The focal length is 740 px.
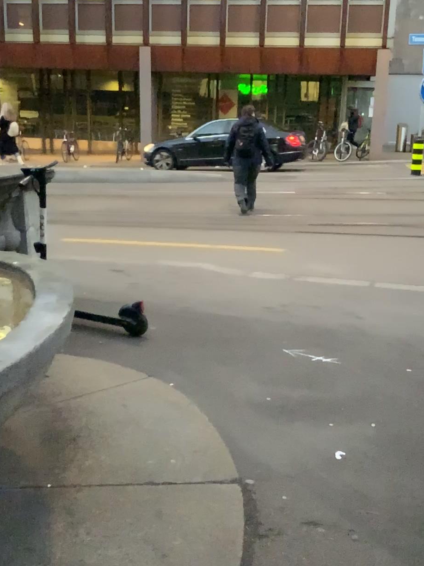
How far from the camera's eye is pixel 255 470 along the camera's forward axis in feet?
10.8

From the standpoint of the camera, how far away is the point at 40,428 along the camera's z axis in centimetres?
360

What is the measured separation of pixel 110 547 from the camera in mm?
2671

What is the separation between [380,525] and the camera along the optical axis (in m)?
2.85

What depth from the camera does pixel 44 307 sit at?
288 centimetres

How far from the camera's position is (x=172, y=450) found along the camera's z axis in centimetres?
347

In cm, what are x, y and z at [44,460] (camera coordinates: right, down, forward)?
(-75, 79, 330)

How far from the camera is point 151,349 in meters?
4.87

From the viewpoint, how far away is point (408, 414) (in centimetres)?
384

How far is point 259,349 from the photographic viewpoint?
4882mm
